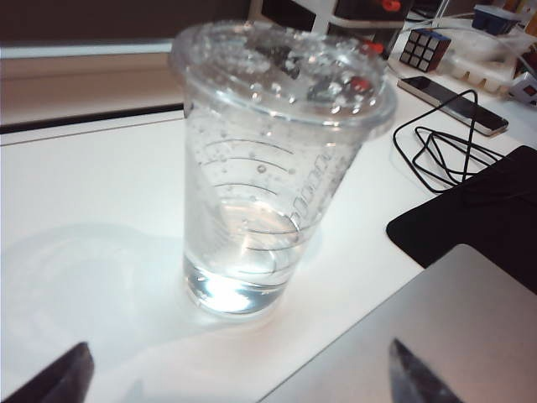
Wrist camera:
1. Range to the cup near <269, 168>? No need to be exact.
15 centimetres
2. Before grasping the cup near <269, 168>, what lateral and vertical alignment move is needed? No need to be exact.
right: 1 centimetre, up: 2 centimetres
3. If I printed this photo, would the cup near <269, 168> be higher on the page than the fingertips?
yes
